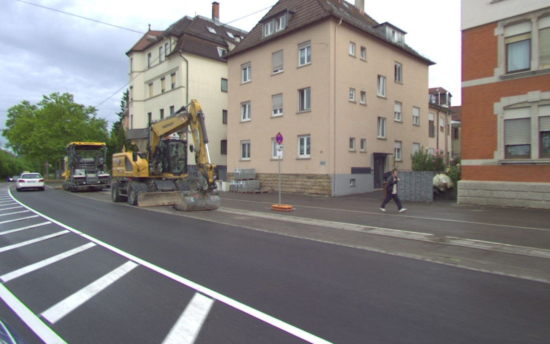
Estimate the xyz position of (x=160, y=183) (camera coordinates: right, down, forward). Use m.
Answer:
(-5.92, 0.58, 18.08)

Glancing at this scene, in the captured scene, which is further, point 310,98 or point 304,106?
point 310,98

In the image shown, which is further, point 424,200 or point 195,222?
point 424,200

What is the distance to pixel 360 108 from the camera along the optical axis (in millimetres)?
21383

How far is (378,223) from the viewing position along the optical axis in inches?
429

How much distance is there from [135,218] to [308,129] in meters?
11.3

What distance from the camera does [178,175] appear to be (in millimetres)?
17526

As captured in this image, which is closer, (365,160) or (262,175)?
(365,160)

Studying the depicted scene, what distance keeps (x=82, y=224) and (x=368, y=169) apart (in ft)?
53.3

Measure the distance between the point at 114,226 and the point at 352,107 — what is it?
15.0 m

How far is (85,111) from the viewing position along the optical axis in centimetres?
5694

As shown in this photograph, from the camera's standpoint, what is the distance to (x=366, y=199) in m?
20.2

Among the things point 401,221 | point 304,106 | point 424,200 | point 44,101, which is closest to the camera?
point 401,221

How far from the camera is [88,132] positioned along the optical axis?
56.2 meters

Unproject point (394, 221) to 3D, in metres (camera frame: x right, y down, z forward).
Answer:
(3.93, 1.57, 11.26)

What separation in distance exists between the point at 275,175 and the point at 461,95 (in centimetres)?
1192

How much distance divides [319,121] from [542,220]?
1175 cm

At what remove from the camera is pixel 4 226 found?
11.1 metres

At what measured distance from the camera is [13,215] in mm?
14294

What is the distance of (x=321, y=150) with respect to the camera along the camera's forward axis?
19.8 meters

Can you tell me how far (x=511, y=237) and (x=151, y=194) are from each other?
47.3 ft

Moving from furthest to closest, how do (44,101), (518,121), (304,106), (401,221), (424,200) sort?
(44,101)
(304,106)
(424,200)
(518,121)
(401,221)

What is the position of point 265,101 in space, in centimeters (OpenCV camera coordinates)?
(-61, -469, 2354)
